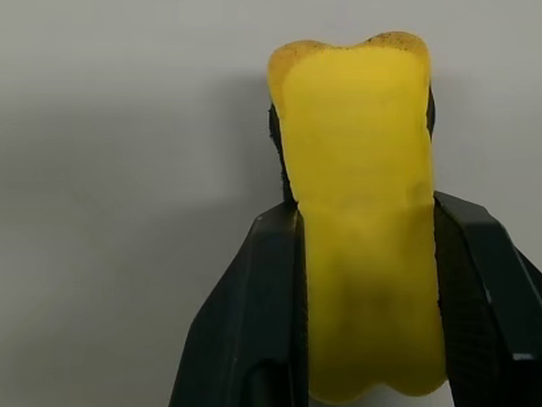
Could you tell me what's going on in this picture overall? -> A yellow, bone-shaped object sits between the dark jaws of a gripper. Behind it is a plain, pale grey surface with soft shadows. Nothing else stands out in the scene.
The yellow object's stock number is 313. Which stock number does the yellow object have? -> The yellow object's stock number is 313.
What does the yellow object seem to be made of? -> It seems to be made of a soft, sponge-like foam.
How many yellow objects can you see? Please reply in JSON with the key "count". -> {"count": 1}
Please tell me the depth of the spot at column 91, row 248 as seen from the camera. In inches, please. -> About 4.6 inches.
Tell me the distance between the spot at column 91, row 248 and the spot seen at column 361, row 184. In inches, please. -> About 2.4 inches.
